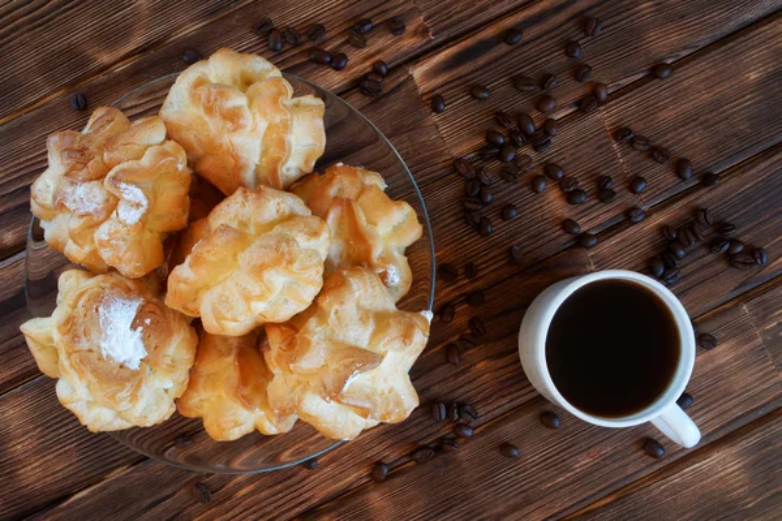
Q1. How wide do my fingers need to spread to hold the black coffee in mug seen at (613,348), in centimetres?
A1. 7.1

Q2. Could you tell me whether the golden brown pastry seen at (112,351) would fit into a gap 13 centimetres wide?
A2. Yes

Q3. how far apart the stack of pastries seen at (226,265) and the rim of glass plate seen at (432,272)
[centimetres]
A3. 12.3

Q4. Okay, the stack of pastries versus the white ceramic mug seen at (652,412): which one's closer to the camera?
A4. stack of pastries

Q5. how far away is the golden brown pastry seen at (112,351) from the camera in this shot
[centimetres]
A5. 49.5

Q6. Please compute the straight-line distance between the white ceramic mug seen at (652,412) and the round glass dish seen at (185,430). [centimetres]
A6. 24.3

